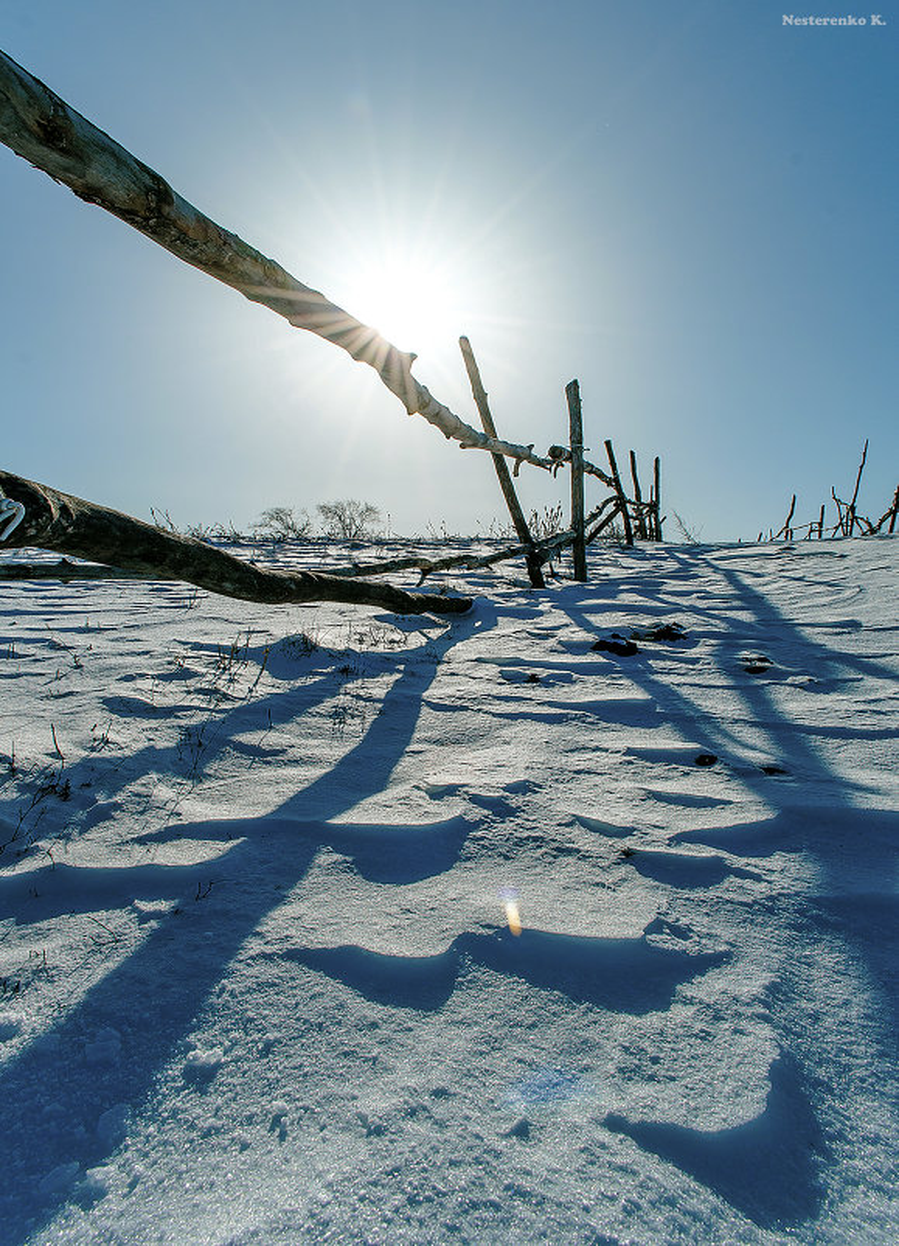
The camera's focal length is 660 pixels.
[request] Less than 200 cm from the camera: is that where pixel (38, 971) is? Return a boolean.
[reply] true
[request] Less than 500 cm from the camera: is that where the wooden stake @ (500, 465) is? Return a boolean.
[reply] true
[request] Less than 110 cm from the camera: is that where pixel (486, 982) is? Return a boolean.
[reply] true
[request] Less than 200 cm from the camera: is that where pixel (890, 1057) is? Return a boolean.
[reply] true
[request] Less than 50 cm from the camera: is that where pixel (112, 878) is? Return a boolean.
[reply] false
